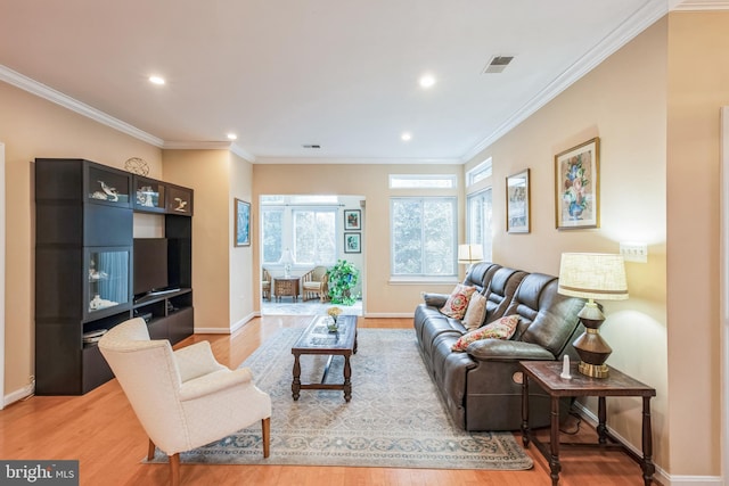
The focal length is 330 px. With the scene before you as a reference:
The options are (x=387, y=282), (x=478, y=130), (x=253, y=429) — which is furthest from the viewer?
(x=387, y=282)

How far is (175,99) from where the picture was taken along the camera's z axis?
334cm

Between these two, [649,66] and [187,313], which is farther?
[187,313]

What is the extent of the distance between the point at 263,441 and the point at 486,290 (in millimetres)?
2888

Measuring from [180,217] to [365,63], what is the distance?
3.72 metres

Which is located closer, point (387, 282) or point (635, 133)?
point (635, 133)

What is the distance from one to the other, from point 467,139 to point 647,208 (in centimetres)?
305

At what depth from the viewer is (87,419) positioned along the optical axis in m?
2.64

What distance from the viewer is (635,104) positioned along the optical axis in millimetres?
2168

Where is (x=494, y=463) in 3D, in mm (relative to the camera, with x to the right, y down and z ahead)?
(849, 1438, 2117)

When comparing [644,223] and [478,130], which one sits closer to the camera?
[644,223]

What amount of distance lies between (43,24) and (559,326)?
4.17 m

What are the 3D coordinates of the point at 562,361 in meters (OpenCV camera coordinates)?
(1.43, 0.86, 2.36)

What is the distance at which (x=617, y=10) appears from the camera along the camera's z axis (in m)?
2.05

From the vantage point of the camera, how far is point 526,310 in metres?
2.97

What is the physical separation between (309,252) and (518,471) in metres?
7.17

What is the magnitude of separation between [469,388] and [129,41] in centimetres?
352

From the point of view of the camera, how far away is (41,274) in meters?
3.00

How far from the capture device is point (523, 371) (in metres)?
2.26

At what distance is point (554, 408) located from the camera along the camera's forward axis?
190 cm

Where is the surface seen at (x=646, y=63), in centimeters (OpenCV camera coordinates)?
(180, -115, 208)

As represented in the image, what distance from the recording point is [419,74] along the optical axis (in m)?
2.83

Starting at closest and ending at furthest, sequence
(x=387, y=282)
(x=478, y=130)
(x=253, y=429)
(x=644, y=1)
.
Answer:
(x=644, y=1)
(x=253, y=429)
(x=478, y=130)
(x=387, y=282)
